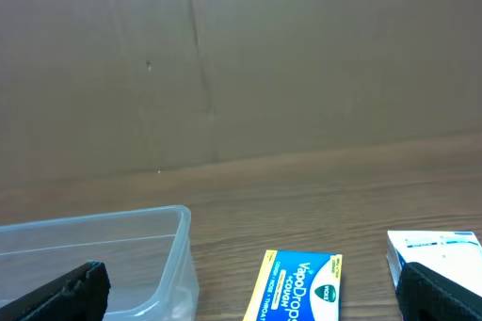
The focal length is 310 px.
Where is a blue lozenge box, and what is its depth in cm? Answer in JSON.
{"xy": [292, 312], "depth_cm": 25.7}
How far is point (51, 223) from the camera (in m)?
0.326
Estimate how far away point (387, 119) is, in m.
0.602
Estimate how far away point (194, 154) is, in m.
0.643
